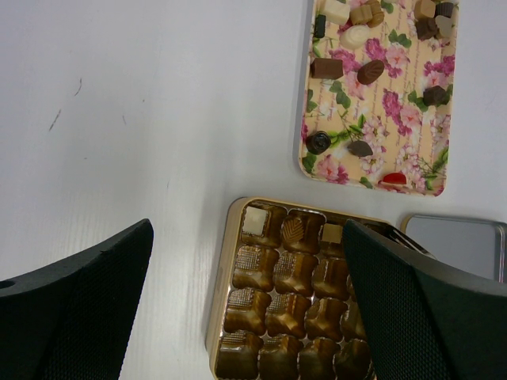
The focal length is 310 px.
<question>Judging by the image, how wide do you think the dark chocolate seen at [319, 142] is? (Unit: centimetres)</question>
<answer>around 2.8 cm</answer>
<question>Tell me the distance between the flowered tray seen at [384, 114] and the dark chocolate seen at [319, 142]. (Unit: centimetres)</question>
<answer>around 10.8 cm</answer>
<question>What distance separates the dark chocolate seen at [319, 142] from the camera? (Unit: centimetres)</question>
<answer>around 36.0 cm</answer>
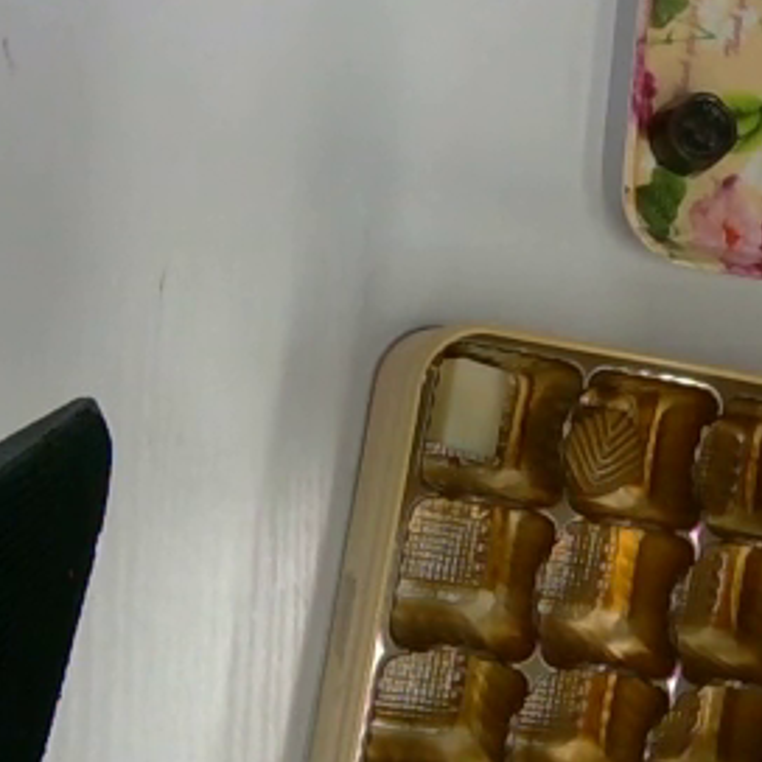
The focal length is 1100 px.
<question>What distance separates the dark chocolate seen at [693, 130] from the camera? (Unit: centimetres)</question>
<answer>around 36.1 cm</answer>
